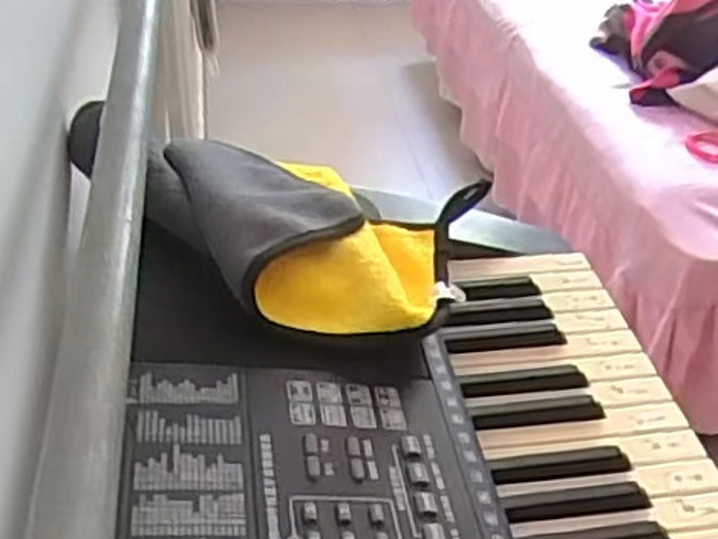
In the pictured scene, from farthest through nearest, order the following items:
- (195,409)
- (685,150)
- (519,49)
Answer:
(519,49), (685,150), (195,409)

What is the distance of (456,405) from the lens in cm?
50.3

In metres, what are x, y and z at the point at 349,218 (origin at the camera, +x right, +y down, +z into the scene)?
(-0.006, -0.031, 0.564)

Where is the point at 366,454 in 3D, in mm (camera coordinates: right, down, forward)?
(4, 91, 451)

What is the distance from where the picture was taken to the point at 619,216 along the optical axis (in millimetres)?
1523

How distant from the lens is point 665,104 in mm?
1571

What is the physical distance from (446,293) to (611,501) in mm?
150

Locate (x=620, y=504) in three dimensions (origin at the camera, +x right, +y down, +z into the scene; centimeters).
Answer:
(13.8, 12.4, 48.2)

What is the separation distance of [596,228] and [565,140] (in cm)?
25.3

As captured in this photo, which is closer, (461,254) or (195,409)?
(195,409)

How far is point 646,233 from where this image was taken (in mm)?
1337

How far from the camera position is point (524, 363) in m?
0.578

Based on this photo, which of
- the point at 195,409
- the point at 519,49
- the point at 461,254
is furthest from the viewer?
the point at 519,49

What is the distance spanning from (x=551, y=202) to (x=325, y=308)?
137.5 centimetres

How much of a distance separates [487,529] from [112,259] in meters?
0.213

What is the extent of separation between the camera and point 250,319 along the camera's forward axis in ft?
1.662

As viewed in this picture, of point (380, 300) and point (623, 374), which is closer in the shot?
point (380, 300)

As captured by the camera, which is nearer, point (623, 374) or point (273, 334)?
point (273, 334)

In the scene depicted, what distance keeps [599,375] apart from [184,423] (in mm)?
266

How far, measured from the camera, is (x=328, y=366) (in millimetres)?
500

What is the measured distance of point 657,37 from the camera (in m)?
1.692

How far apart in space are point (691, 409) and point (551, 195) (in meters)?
0.543

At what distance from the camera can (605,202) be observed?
5.086 ft
